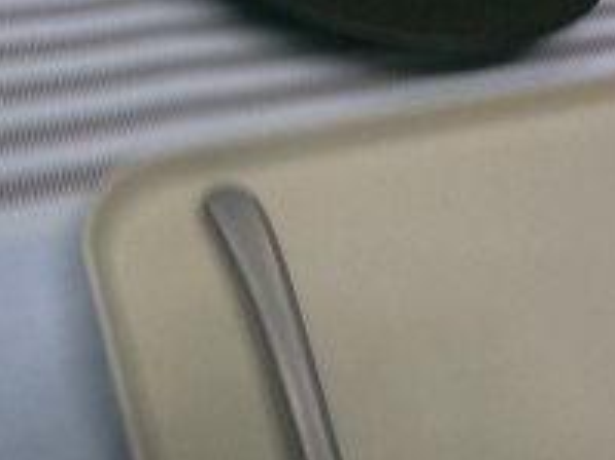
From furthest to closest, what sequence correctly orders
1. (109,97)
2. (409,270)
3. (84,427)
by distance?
(109,97)
(409,270)
(84,427)

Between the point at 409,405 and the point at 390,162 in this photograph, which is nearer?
the point at 409,405

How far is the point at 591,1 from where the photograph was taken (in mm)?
285

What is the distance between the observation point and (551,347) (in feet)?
0.67

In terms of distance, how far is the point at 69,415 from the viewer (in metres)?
0.17

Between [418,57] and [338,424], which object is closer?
[338,424]

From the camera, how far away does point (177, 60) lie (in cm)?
25.3

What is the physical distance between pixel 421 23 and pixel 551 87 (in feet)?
0.19

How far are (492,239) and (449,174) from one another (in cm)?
2.8

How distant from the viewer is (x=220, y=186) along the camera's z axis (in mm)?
214

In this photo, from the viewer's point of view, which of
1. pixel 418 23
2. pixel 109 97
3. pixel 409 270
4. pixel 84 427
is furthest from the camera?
pixel 418 23

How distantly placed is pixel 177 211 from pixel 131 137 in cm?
3.9

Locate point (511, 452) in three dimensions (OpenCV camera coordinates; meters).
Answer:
(0.052, 0.057, 0.182)

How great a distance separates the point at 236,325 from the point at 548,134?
14.6cm

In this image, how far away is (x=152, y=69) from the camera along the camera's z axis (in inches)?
9.74

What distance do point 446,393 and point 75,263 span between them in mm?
111

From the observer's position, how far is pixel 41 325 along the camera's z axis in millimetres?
180

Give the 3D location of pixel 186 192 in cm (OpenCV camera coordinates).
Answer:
(-3.8, -1.2, 20.9)

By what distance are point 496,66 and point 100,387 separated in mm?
205

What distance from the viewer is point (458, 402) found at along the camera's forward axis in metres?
0.19

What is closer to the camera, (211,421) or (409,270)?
(211,421)

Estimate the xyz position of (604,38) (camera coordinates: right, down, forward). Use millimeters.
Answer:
(134, -88, 312)

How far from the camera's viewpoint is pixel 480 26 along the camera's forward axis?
10.82 inches
